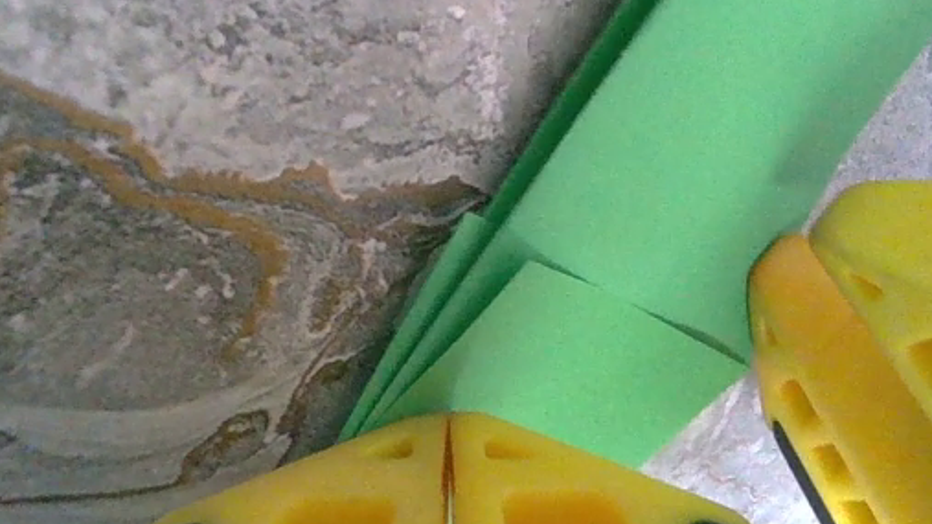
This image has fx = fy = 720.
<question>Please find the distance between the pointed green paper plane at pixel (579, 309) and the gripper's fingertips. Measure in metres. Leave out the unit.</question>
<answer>0.028</answer>
